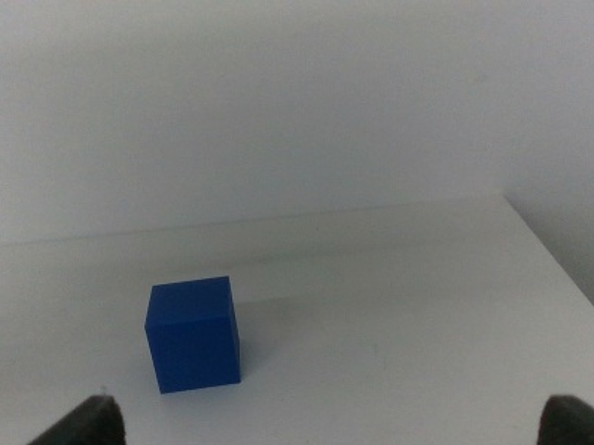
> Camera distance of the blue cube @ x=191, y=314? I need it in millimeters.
roughly 396 millimeters
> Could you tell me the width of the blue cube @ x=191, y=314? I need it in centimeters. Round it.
roughly 5 centimeters
